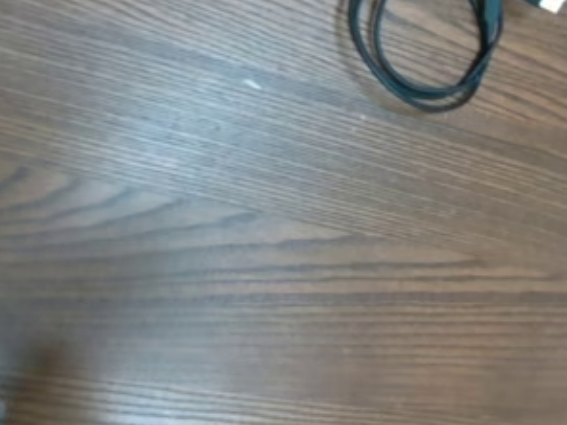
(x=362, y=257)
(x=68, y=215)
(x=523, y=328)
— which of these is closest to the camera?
(x=68, y=215)

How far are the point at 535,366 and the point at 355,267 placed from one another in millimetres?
180

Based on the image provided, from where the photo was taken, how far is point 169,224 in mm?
393

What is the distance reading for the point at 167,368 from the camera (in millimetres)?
400

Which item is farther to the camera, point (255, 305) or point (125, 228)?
point (255, 305)

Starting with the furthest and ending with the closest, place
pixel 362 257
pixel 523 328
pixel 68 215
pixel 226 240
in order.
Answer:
pixel 523 328, pixel 362 257, pixel 226 240, pixel 68 215

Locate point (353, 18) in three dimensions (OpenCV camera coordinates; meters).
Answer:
(0.047, -0.129, 0.414)

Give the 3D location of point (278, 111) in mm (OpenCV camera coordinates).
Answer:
(-3, -65, 407)

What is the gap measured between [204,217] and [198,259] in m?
0.03

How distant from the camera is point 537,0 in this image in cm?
42.2

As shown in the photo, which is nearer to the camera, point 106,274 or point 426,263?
point 106,274

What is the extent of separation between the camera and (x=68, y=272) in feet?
1.24

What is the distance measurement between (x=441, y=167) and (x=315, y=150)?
9.7cm

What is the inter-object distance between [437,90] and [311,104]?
9.3 centimetres

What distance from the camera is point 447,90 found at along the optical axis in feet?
1.43

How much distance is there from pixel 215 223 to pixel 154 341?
85mm

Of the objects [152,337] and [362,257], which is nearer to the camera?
[152,337]

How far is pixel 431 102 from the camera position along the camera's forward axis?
17.31 inches

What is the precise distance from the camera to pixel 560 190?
1.570 feet

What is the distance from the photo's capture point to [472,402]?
472 mm

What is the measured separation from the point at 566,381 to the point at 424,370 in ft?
0.44

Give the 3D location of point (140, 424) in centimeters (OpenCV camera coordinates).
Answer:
(-9.1, 13.6, 39.8)

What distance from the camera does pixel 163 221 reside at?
1.283 ft
